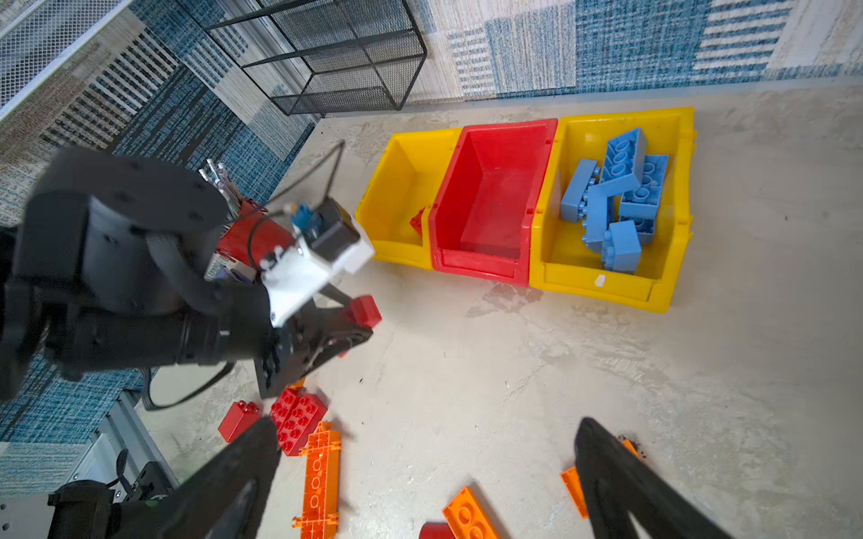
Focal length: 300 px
Is the bins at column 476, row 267 positioned to the left or right of the gripper in this frame?
right

Along the approach axis only, how far from the fingertips to the bins in inches?
10.3

